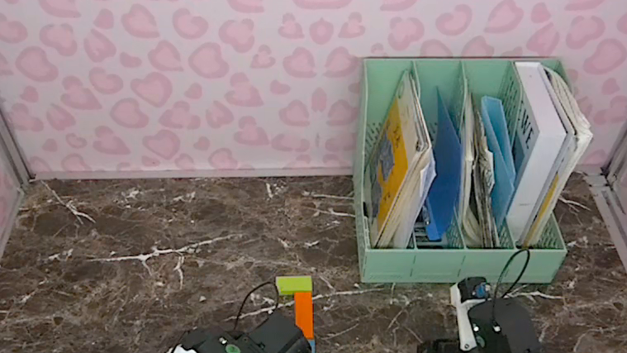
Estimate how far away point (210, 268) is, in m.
1.096
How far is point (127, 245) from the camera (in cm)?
113.0
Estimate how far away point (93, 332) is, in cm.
101.5
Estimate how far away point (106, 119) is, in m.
1.172
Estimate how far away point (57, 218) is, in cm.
117.4
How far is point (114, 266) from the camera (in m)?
1.097
